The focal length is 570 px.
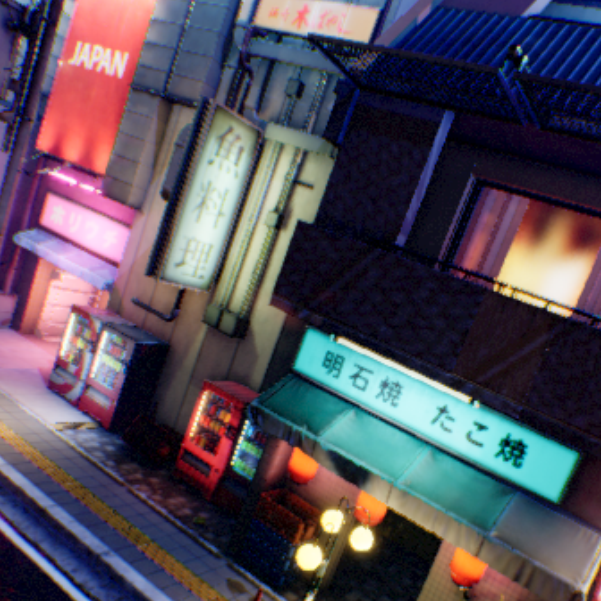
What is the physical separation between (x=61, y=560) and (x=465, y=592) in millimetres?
5749

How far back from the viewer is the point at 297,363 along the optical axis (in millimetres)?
8953

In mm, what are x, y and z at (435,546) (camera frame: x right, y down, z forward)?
(2813, 5138, 11071)

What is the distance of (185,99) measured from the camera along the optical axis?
1332 centimetres

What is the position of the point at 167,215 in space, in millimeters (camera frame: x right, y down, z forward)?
(-2373, -1472, 11431)

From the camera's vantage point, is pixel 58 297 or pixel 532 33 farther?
pixel 58 297

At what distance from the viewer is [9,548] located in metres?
8.17

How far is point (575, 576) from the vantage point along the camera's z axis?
569 centimetres

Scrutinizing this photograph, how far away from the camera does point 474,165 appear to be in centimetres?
811

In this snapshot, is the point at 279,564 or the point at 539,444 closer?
the point at 539,444

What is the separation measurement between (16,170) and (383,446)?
930 cm

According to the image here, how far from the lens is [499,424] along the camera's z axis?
700 cm

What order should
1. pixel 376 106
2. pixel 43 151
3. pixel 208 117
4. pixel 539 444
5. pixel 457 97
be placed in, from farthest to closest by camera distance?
pixel 43 151 > pixel 208 117 > pixel 376 106 > pixel 457 97 > pixel 539 444

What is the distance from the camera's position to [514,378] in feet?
19.8

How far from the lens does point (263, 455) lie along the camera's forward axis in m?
9.27

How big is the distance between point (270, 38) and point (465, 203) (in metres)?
6.36

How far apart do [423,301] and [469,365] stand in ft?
3.21

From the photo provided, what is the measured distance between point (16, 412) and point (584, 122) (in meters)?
11.4

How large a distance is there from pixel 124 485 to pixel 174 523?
4.45 feet

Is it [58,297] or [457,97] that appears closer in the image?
[457,97]

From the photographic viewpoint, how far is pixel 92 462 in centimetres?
1101

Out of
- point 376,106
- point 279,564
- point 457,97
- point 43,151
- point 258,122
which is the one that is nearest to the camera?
point 457,97

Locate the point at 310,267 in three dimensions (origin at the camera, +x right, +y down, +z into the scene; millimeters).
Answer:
(178, -393, 7831)
